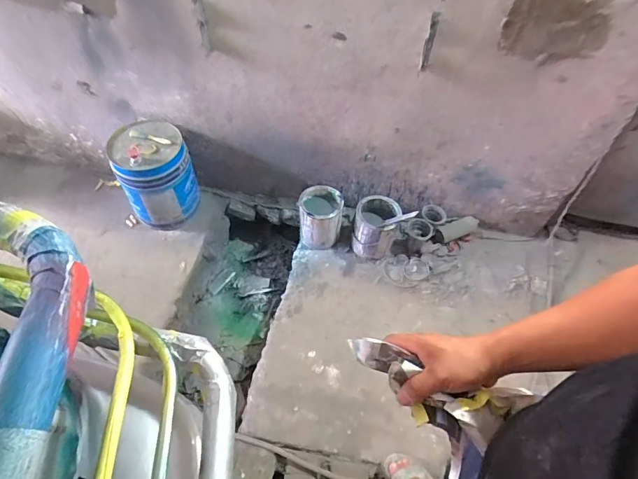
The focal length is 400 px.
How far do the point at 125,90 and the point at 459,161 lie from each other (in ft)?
4.304

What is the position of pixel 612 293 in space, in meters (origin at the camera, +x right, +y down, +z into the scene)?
(0.284, 0.053, 0.386)

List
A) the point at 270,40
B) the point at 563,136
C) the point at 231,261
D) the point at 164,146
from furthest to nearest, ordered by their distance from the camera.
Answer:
the point at 231,261 > the point at 164,146 > the point at 563,136 > the point at 270,40

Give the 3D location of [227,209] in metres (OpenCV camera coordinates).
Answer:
(-0.444, -0.147, 1.922)

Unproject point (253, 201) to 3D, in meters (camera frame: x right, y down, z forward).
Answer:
(-0.310, -0.181, 1.890)

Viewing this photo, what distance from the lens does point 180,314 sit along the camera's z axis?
1.514 meters

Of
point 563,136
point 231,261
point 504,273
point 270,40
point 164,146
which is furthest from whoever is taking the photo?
point 231,261

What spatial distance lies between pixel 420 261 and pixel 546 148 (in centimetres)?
62.7

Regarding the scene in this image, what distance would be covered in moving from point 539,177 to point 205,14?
1.314 metres

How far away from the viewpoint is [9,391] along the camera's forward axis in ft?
0.819

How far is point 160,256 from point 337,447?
1.056m

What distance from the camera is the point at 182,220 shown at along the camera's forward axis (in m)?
1.729

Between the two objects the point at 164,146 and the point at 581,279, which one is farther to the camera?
the point at 581,279

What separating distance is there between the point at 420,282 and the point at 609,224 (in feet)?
3.395

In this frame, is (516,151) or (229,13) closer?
(229,13)

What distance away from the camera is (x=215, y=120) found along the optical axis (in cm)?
153.2

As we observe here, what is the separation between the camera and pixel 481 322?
1509 mm

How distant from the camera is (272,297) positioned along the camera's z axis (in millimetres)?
1836

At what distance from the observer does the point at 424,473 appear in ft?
3.793

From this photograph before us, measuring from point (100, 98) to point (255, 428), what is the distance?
1363mm

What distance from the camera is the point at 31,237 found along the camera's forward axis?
1.027ft

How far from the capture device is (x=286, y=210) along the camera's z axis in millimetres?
1905

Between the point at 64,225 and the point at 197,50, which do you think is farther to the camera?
the point at 64,225
